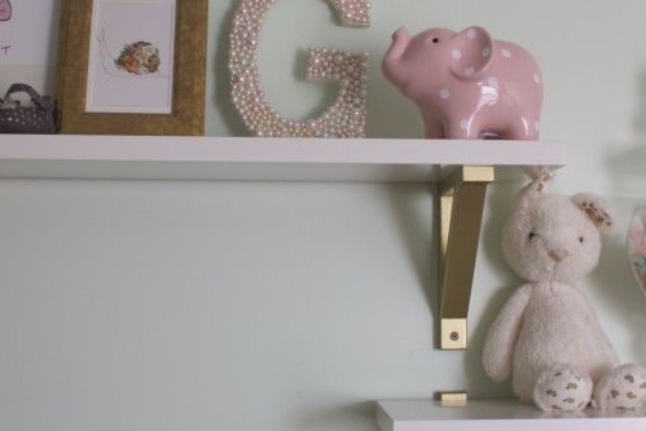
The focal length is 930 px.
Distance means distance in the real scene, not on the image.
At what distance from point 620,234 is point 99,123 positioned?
1.98ft

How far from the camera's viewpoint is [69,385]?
1.05 metres

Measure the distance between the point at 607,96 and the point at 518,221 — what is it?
0.68 ft

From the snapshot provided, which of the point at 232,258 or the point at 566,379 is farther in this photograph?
the point at 232,258

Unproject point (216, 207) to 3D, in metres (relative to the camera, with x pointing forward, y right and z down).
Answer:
(1.06, -0.12, -0.01)

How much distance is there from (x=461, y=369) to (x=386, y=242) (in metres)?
0.17

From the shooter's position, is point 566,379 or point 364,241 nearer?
point 566,379

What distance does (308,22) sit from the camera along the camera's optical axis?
1081mm

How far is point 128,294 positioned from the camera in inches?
41.6

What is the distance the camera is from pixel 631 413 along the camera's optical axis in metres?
0.91

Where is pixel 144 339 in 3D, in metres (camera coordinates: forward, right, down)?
(1.05, -0.20, 0.14)

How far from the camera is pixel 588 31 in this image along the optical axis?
109cm

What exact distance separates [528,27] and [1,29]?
0.60 meters

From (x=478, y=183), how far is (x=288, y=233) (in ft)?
0.80

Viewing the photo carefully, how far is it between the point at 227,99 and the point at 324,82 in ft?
0.37

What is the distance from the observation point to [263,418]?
3.42 feet

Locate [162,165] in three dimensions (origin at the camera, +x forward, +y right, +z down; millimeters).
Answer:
(953, -162, -52)

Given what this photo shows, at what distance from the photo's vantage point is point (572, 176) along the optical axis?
107 centimetres

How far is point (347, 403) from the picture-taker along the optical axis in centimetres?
104

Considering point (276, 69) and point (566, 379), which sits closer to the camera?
point (566, 379)

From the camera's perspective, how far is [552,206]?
100 centimetres
